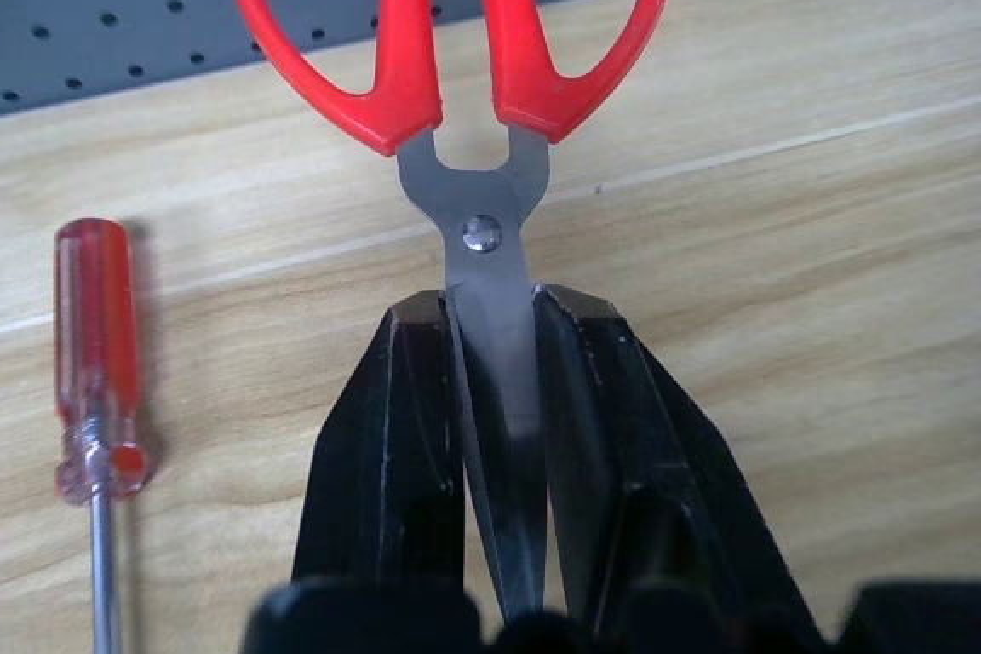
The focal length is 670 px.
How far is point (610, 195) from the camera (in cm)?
22.5
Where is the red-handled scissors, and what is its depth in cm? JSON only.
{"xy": [407, 12], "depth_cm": 10.9}
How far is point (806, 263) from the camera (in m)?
0.207
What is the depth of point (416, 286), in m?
0.211
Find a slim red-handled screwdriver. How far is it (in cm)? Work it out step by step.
Position in the image: (101, 355)
Edge pixels: (62, 438), (138, 438)
Apparent span = 138 - 62 = 76 px
True span ~ 1.9 cm
Depth = focal length * true span / apparent span = 670 * 1.9 / 76 = 16.8 cm
